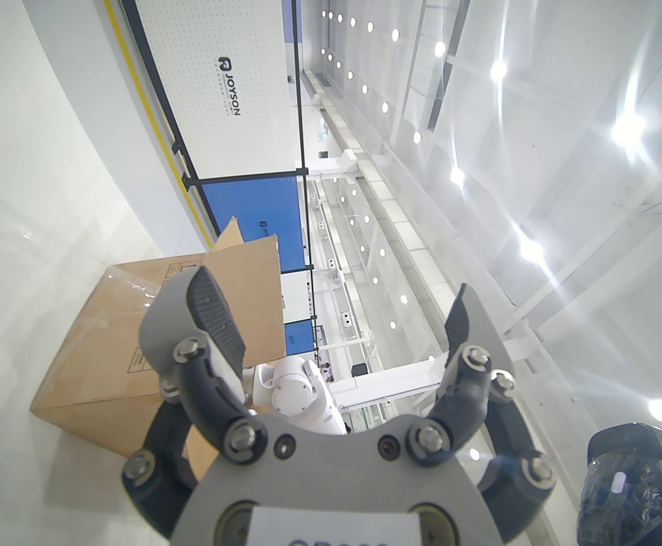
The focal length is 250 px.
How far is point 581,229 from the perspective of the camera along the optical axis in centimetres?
251.9

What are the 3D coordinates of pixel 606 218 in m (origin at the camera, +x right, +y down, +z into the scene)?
(2.695, -0.540, 2.265)

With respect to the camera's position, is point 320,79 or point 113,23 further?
point 320,79

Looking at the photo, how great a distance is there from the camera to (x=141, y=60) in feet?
5.328

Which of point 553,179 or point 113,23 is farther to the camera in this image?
point 553,179

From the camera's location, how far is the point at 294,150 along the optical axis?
2372 millimetres

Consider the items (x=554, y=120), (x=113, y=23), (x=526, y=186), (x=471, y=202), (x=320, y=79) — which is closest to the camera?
(x=113, y=23)

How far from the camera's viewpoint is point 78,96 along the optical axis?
1.076 metres

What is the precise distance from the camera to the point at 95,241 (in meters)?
0.367

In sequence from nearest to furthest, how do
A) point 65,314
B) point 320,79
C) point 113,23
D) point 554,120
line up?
point 65,314
point 113,23
point 554,120
point 320,79

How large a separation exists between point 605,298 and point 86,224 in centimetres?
375.3

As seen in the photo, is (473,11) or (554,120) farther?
(473,11)

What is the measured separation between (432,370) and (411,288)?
5.657 feet

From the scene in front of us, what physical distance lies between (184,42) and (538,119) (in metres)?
3.581

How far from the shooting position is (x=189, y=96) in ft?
6.049

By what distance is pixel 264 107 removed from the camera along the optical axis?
6.681 ft

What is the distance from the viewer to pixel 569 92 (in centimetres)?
231.0

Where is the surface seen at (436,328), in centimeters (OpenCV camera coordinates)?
(189.8, 106.5, 471.7)

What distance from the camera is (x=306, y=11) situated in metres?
6.735

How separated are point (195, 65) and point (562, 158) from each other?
3631 millimetres

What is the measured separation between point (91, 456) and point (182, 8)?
238.5cm

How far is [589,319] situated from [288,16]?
4.029m

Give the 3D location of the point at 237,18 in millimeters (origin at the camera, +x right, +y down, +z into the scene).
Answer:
(-684, -1738, 1569)
